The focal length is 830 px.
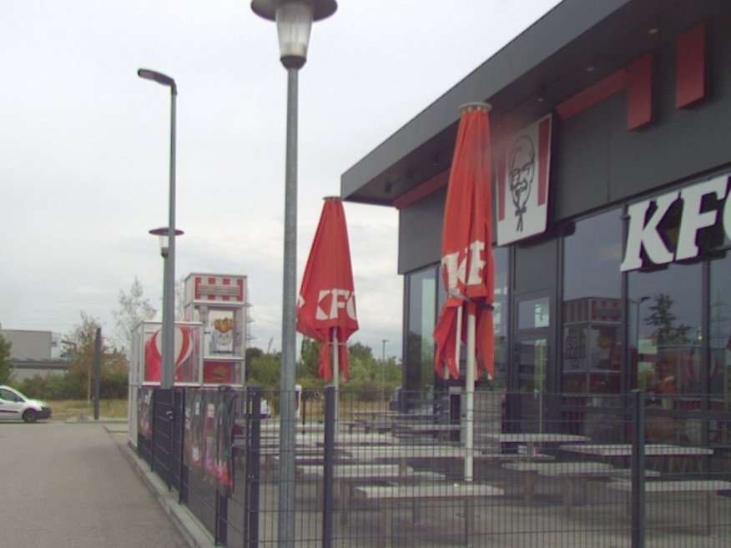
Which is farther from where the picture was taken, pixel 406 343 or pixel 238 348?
pixel 406 343

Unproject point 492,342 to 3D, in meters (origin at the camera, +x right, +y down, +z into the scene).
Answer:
(1.28, 0.69, 8.64)

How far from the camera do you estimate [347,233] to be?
13246mm

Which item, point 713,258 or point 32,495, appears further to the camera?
point 713,258

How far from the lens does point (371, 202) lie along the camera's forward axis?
2176 centimetres

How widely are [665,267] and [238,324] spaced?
9743mm

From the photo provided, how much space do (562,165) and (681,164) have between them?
2835mm

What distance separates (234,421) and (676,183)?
8.31 m

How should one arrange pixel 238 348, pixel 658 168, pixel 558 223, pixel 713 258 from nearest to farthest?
pixel 713 258
pixel 658 168
pixel 558 223
pixel 238 348

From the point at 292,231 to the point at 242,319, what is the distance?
12580mm

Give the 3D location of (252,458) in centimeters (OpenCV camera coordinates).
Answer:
(-77, 121, 551)

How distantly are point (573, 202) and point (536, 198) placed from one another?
95cm

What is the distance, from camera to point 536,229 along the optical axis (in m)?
14.8

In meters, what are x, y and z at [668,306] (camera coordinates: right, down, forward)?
(13.19, 1.49, 38.15)

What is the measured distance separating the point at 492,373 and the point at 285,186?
3.46 metres

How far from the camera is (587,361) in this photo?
2109 centimetres

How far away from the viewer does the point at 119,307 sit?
60.2m

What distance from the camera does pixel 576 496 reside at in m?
10.3

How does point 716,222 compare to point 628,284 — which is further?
point 628,284

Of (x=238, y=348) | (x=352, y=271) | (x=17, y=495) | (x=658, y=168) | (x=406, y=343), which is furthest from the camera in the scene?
(x=406, y=343)

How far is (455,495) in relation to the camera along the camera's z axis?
10.4m

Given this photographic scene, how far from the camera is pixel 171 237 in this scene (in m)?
12.3

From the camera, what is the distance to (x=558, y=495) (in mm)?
10371
